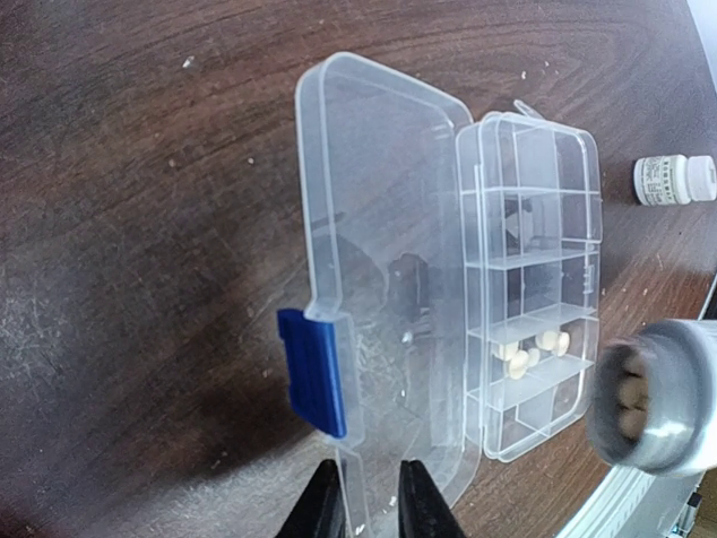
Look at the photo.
What distance is pixel (551, 408) from the camera at? Use centimeters.

13.5

what is distance of pixel (447, 149) to the camera
Use centimeters.

12.1

Would you say pixel (204, 258) sits under 20 cm away from the camera?

yes

